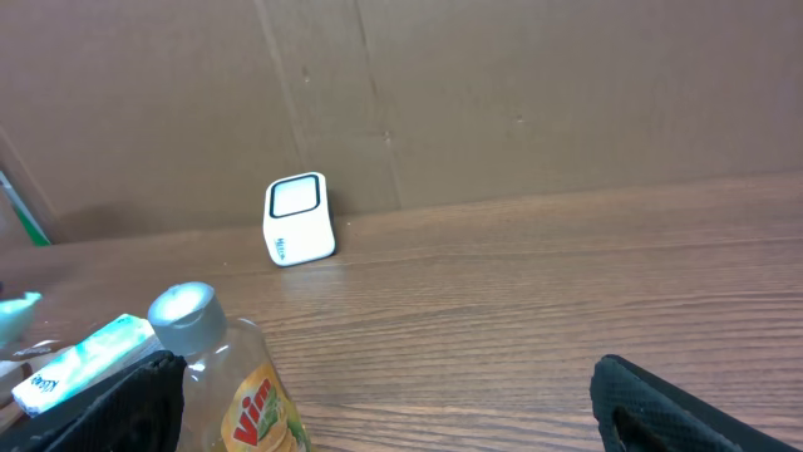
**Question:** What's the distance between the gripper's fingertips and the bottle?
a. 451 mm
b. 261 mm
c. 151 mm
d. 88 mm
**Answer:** c.

